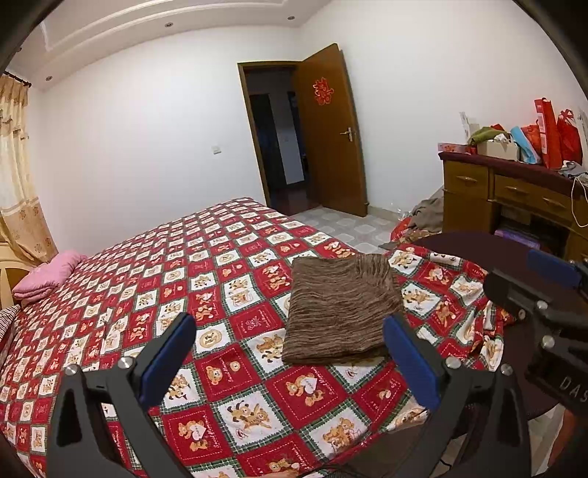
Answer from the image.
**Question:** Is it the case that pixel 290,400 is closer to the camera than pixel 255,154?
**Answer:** Yep.

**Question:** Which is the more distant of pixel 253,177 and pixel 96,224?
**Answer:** pixel 253,177

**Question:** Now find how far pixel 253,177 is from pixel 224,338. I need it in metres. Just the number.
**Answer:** 2.23

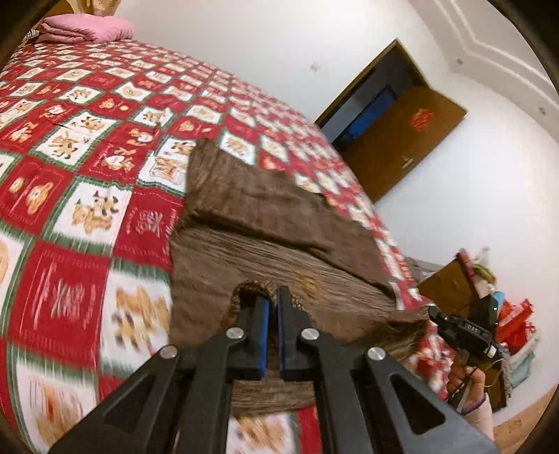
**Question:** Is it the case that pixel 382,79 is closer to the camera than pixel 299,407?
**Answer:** Nope.

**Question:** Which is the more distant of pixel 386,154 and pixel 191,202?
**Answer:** pixel 386,154

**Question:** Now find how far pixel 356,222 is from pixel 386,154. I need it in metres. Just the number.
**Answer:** 2.27

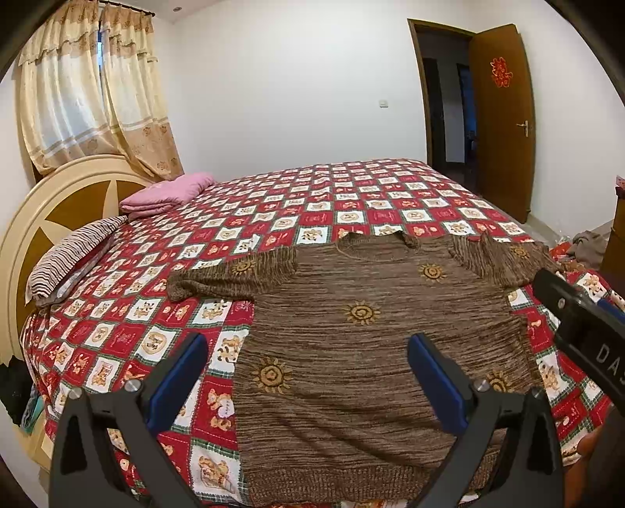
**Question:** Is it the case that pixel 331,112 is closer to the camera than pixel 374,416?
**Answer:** Nope.

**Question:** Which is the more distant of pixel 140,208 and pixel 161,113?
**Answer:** pixel 161,113

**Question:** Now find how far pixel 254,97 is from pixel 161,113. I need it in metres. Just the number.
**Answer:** 0.87

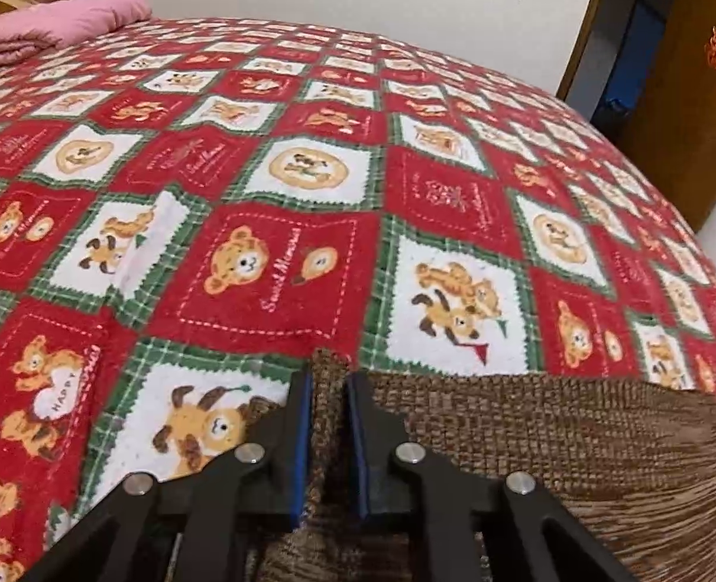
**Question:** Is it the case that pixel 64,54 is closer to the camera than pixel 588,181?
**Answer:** Nope.

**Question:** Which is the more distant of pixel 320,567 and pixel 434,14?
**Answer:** pixel 434,14

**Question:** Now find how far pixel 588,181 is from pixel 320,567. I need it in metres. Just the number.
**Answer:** 0.48

